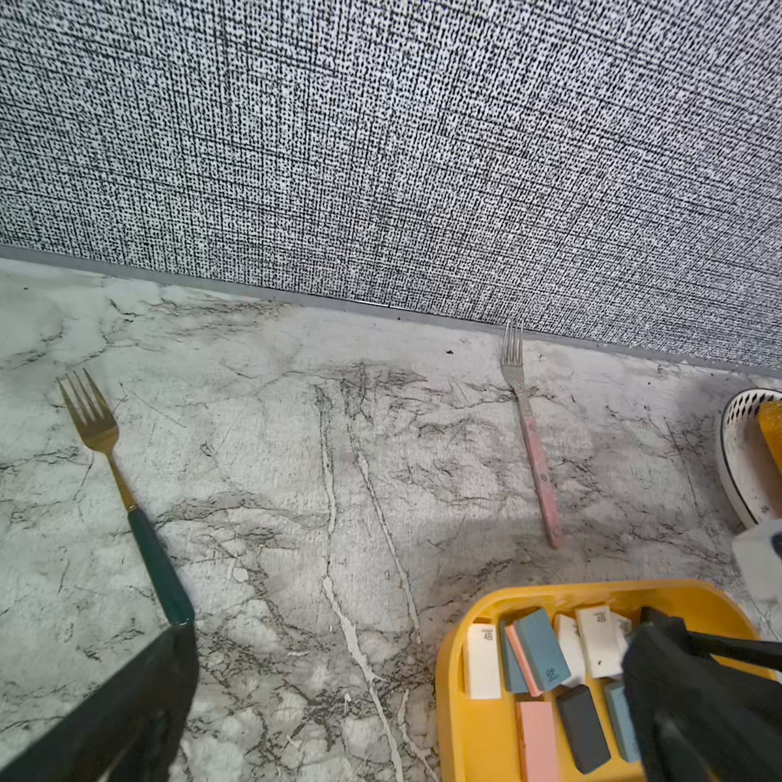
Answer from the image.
**Question:** Looking from the camera, where would a wedge on the dark eraser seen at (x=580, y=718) stop it from drifting sideways into the green-handled fork seen at (x=89, y=411), right or left?
1. right
2. left
**Answer:** 2

**Question:** Counting objects from the left edge of the photo, would the green-handled fork seen at (x=89, y=411) be counted before the pink-handled fork seen at (x=511, y=351)?
1. no
2. yes
**Answer:** 2

**Question:** When handing tools across in bottom-to-top image order, which of the dark eraser or the pink-handled fork seen at (x=511, y=351) passes over first?
1. the pink-handled fork
2. the dark eraser
**Answer:** 2

**Question:** Which edge of the photo, left or right, is the pink-handled fork seen at (x=511, y=351) farther from?
1. left
2. right
**Answer:** 1

**Question:** Towing the pink-handled fork seen at (x=511, y=351) and the dark eraser away from the lens together, is the dark eraser the trailing one?
1. no
2. yes
**Answer:** 2

